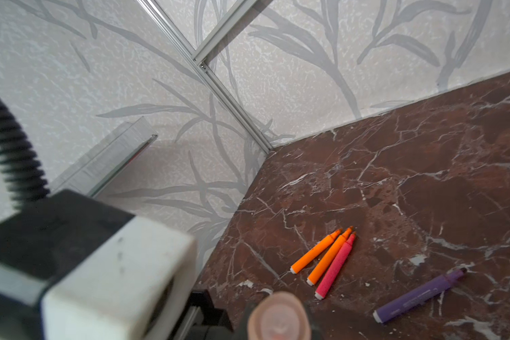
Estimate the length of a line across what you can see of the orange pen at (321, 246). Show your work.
True size: about 12.1 cm
Edge pixels: (291, 272), (341, 229)
Apparent size = sqrt((341 - 291)^2 + (272 - 229)^2) = 66 px
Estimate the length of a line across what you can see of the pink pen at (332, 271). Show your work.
True size: about 12.2 cm
Edge pixels: (317, 298), (355, 232)
Apparent size = sqrt((355 - 317)^2 + (298 - 232)^2) = 76 px
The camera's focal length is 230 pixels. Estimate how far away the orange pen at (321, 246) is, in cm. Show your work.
Depth = focal length * true size / apparent size = 230 * 12.1 / 66 = 42.2 cm
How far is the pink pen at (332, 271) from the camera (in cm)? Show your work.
Depth = focal length * true size / apparent size = 230 * 12.2 / 76 = 36.9 cm
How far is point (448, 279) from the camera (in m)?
0.279
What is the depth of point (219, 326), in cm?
12.5
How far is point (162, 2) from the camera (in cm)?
68.0
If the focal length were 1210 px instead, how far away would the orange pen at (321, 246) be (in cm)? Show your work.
Depth = focal length * true size / apparent size = 1210 * 12.1 / 66 = 221.8 cm
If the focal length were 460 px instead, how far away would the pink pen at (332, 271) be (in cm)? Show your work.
Depth = focal length * true size / apparent size = 460 * 12.2 / 76 = 73.8 cm
